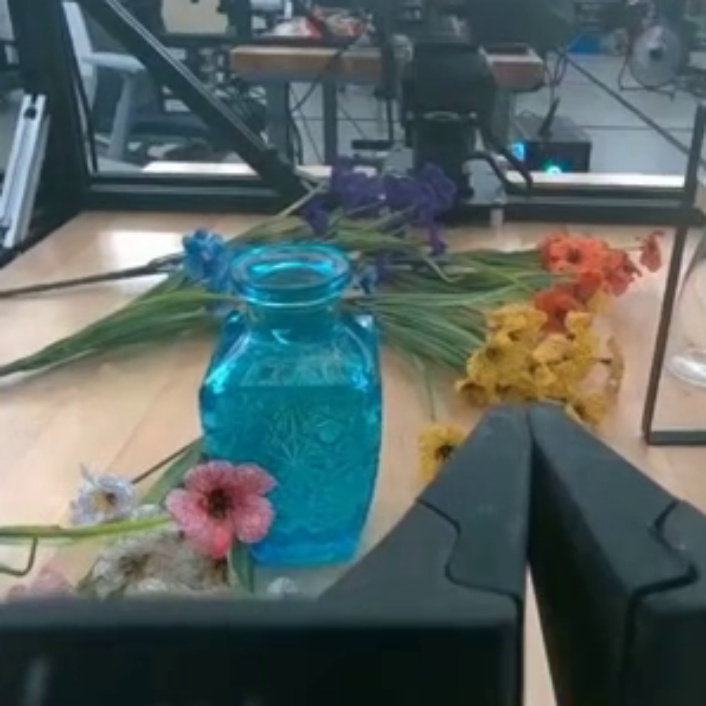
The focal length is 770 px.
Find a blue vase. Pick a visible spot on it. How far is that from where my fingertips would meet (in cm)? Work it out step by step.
Where the fingertips would meet: pixel (529, 452), depth ≈ 10.9 cm
Blue vase: pixel (292, 394), depth ≈ 27.6 cm
Forward = object depth − fingertip depth = 27.6 − 10.9 = 16.7 cm
Right of the fingertips ≈ -6.9 cm
Down from the fingertips ≈ 0.8 cm
Distance = √(forward² + right² + down²) = √(16.7² + (-6.9)² + 0.8²) = 18.1 cm
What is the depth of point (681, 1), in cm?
388.9
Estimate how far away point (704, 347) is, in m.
0.486
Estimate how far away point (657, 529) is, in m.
0.069
